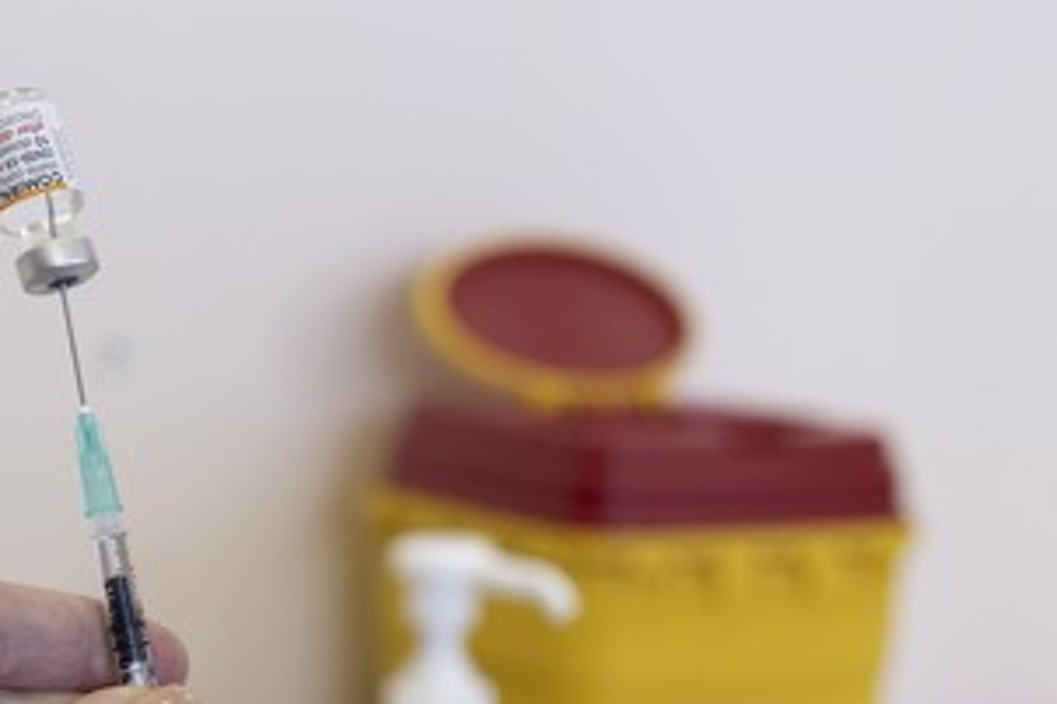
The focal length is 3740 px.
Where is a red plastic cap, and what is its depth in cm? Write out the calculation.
Location: (645, 464)
Endpoints: (397, 453), (890, 478)
Size in the image = sqrt((890 - 397)^2 + (478 - 453)^2) = 494 px
Real size ≈ 17.9 cm
Depth = focal length * real size / size in the image = 3740 * 17.9 / 494 = 135.5 cm
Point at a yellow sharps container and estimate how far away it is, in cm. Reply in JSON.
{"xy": [673, 628], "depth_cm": 134.5}
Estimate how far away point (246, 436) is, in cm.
136.2
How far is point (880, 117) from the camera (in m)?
1.542
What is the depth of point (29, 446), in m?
1.163
